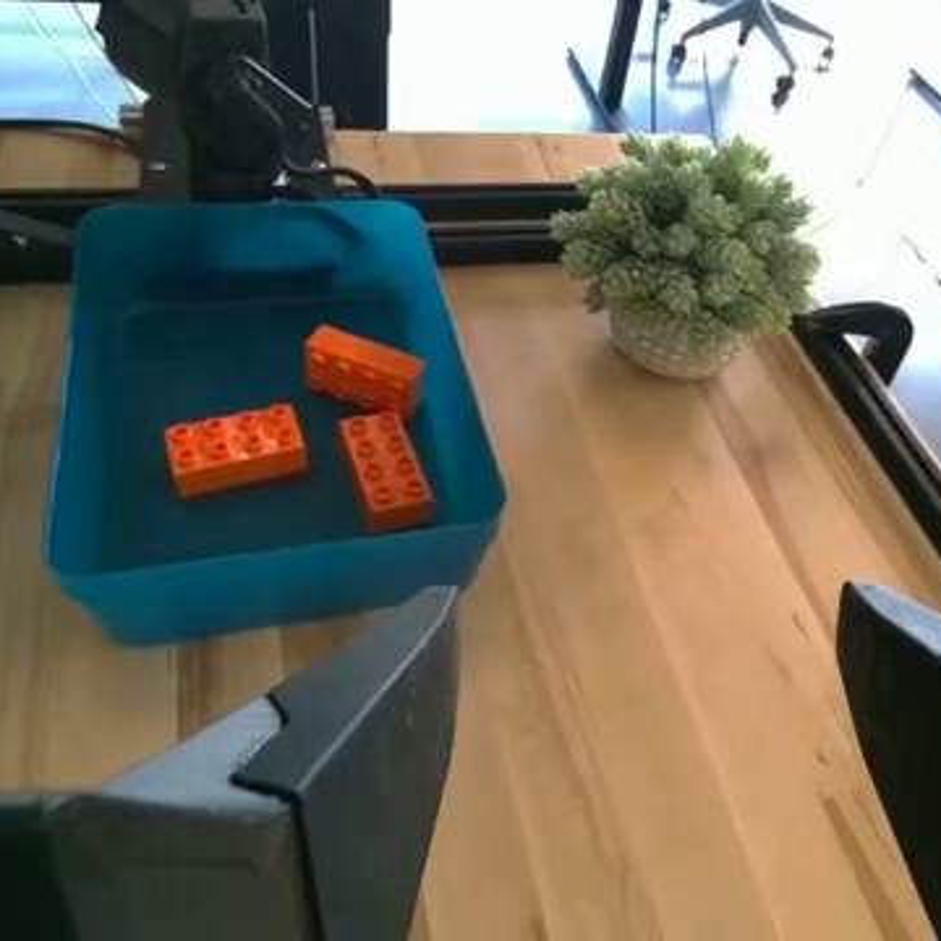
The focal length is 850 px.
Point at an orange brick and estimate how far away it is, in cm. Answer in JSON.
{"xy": [239, 448], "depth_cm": 42.8}
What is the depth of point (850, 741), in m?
0.407
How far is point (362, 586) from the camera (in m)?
0.383
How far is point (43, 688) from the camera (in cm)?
35.6
